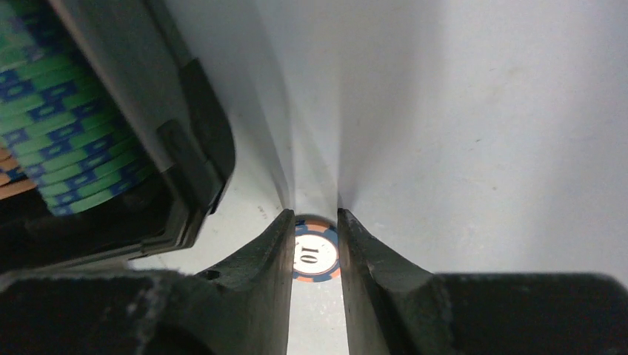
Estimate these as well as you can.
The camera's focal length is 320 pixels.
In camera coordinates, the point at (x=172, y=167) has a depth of 8.4 cm.
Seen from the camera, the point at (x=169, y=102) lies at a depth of 9.0 cm.
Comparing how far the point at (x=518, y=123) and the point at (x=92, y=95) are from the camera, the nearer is the point at (x=92, y=95).
